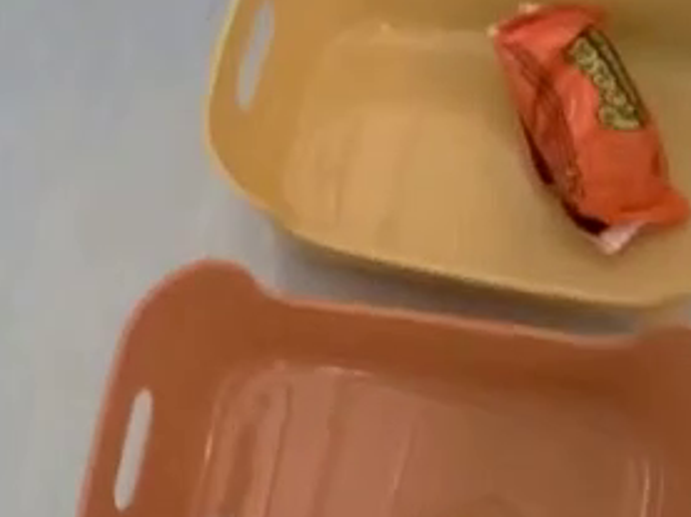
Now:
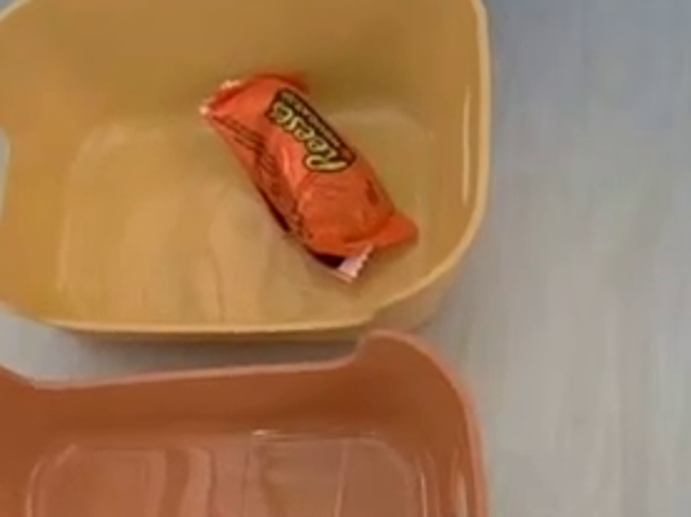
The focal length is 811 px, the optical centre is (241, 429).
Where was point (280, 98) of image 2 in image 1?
[585, 36]
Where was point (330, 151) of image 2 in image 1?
[627, 106]
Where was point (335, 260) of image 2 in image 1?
[598, 226]
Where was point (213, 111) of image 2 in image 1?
[503, 34]
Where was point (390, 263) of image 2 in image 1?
[653, 242]
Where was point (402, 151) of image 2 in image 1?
out of view
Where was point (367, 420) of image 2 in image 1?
[603, 403]
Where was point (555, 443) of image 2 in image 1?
out of view
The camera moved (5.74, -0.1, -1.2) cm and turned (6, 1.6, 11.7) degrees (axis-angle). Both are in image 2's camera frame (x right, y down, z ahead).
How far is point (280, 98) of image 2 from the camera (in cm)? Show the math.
Same point in image 1: (585, 36)
Lens distortion: small
Corrected for the turn = (585, 36) rotated by (-6, -1.6, -11.7) degrees = (470, 84)
Shift in x = 470 - 280 = 190 px
Pixels from centre = 470 - 241 = 229 px
Depth = (focal length · move right - pixels from centre · move ahead) / shift = (811 · 5.74 - 229 · (-1.2)) / 190 = (4655.14 - (-274.8)) / 190 = 4929.94 / 190 = 25.9 cm
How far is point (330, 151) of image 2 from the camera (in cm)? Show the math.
Same point in image 1: (627, 106)
Lens distortion: small
Corrected for the turn = (627, 106) rotated by (-6, -1.6, -11.7) degrees = (524, 139)
Shift in x = 524 - 330 = 194 px
Pixels from centre = 524 - 241 = 283 px
Depth = (focal length · move right - pixels from centre · move ahead) / shift = (811 · 5.74 - 283 · (-1.2)) / 194 = (4655.14 - (-339.6)) / 194 = 4994.74 / 194 = 25.7 cm
